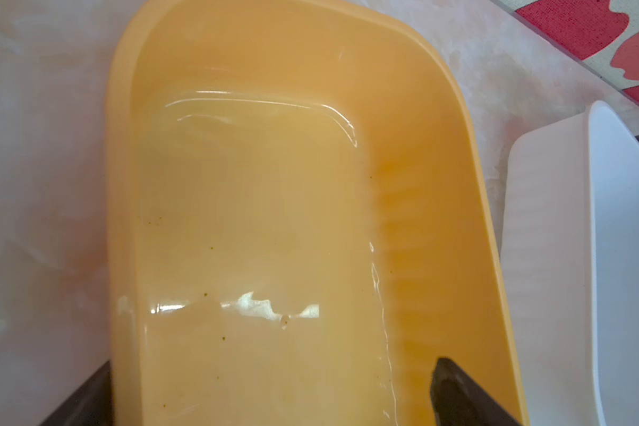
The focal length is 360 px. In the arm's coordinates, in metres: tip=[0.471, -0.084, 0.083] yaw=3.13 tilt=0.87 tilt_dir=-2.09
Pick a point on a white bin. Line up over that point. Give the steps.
White bin: at (586, 252)
Going straight down, the gripper lands at: (197, 339)
Gap right in the image ≈ 0.231 m
Gap up in the image ≈ 0.036 m
Image right, in the arm's axes = (cos(yaw), sin(yaw)) = (cos(3.13), sin(3.13)) = (-1.000, 0.012)
Image up, in the arm's axes = (-sin(yaw), cos(yaw)) = (-0.012, -1.000)
Move = gap right × image right + gap up × image up = 0.231 × (-1.000, 0.012) + 0.036 × (-0.012, -1.000) = (-0.231, -0.033) m
Target = tip + move = (0.471, -0.084) + (-0.231, -0.033) = (0.240, -0.117) m
Length of the move = √((-0.231)² + (-0.033)²) = 0.233 m
Lined up already (within 0.02 m)? 0.233 ≥ 0.02, so no
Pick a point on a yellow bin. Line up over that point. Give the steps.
Yellow bin: at (303, 247)
Going straight down, the gripper lands at: (197, 339)
Gap right in the image ≈ 0.053 m
Gap up in the image ≈ 0.037 m
Image right, in the arm's axes = (cos(yaw), sin(yaw)) = (cos(3.13), sin(3.13)) = (-1.000, 0.012)
Image up, in the arm's axes = (-sin(yaw), cos(yaw)) = (-0.012, -1.000)
Move = gap right × image right + gap up × image up = 0.053 × (-1.000, 0.012) + 0.037 × (-0.012, -1.000) = (-0.053, -0.036) m
Target = tip + move = (0.471, -0.084) + (-0.053, -0.036) = (0.418, -0.120) m
Length of the move = √((-0.053)² + (-0.036)²) = 0.064 m
Lined up already (within 0.02 m)? 0.064 ≥ 0.02, so no
